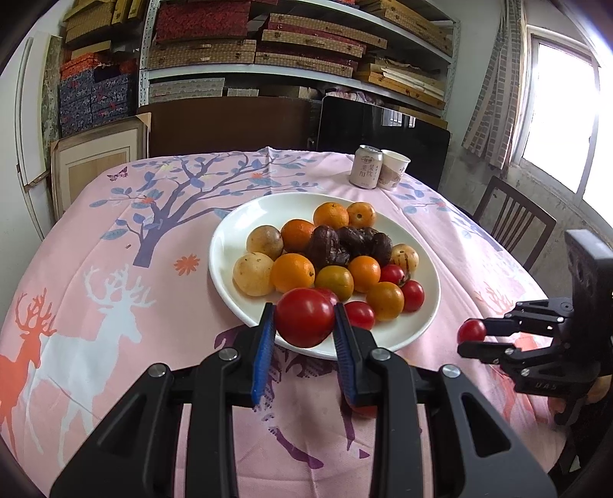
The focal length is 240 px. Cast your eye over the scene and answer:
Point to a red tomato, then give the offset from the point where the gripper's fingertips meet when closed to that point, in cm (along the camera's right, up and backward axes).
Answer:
(304,326), offset (0.1, 0.1, 2.5)

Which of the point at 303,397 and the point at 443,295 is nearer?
the point at 303,397

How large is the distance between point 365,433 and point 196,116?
125.4 centimetres

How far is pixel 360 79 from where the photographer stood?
1042 mm

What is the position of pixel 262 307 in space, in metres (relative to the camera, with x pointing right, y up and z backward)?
(-0.037, -0.050, -0.208)

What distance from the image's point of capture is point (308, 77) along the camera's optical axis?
3.244 feet

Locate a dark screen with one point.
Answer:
(383,130)

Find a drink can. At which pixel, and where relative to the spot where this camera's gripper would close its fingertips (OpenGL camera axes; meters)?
(365,166), offset (0.136, 0.222, -0.347)

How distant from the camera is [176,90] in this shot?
2.748 feet

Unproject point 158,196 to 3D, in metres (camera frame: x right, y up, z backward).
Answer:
(-0.261, 0.100, -0.359)

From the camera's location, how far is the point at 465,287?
27.7 cm

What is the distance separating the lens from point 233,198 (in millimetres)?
384

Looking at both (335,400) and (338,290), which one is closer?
(335,400)

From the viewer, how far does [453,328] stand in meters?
0.223

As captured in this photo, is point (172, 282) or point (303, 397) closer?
point (303, 397)

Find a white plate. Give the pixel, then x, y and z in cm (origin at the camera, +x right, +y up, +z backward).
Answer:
(229, 226), at (-8.4, 3.0, -26.0)

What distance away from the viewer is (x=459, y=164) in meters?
1.321

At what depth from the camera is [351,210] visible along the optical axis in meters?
0.324

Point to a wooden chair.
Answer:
[513, 218]

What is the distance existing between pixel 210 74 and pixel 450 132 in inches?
61.91

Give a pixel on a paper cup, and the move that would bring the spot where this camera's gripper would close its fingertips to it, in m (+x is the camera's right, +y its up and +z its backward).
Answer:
(394, 170), offset (0.210, 0.222, -0.357)

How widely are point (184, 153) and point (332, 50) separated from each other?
932mm

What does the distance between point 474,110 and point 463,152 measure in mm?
335
